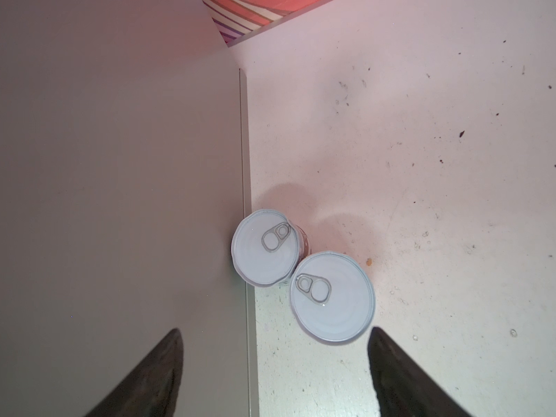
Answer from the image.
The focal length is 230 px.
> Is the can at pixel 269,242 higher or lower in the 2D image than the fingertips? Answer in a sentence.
In the 2D image, the can at pixel 269,242 appears higher than the fingertips.
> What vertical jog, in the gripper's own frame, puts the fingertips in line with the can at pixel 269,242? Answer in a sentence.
The up/down move of the end effector in its own frame that lines it up with the can at pixel 269,242 is 5 centimetres down.
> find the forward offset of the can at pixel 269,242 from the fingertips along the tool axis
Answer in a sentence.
To be level with the can at pixel 269,242, the gripper must still advance 14 centimetres.
